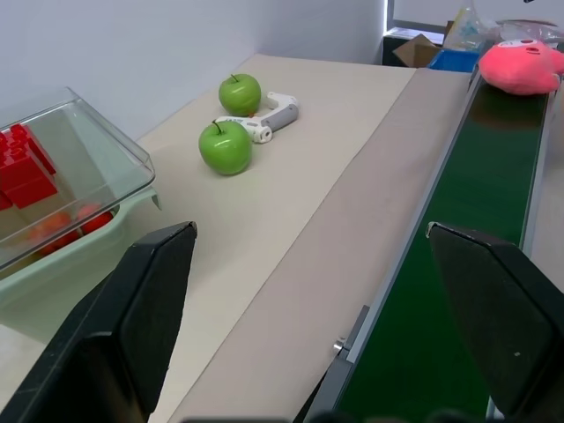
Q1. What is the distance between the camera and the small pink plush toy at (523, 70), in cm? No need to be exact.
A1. 45 centimeters

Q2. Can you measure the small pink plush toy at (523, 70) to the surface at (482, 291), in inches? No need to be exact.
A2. 20 inches

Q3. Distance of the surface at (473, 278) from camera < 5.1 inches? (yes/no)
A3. Yes

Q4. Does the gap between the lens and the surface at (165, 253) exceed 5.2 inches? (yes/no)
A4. No

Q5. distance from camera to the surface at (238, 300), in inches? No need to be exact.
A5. 14 inches

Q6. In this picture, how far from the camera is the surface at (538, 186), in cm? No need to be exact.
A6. 33 centimeters

